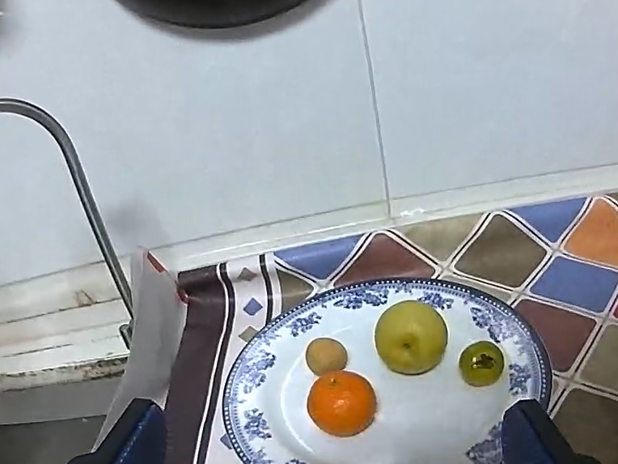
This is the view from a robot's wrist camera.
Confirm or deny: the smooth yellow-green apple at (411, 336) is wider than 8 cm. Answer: No
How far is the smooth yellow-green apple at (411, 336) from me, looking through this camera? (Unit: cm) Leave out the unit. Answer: 31.8
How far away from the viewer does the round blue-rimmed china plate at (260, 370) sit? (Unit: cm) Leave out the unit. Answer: 35.5
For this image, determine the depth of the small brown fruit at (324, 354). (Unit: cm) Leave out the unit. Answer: 34.5
